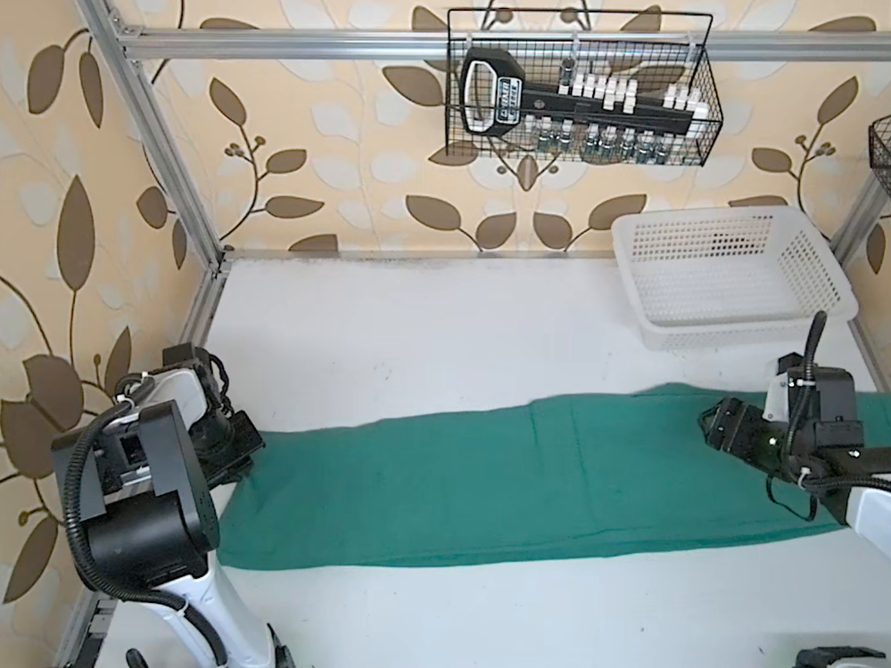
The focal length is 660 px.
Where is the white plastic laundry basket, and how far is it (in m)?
(747, 275), 1.198 m
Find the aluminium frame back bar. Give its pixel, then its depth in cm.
(138, 45), 92.7 cm
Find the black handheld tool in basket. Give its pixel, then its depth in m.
(497, 95), 0.862 m
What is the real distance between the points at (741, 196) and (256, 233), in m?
0.89
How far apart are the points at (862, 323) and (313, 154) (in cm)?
101.8
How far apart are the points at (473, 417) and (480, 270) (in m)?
0.34
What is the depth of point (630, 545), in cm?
88.7
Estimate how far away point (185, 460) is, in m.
0.52
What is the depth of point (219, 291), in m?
1.19
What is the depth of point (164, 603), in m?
0.52
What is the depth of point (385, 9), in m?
0.91
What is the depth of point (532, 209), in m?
1.19
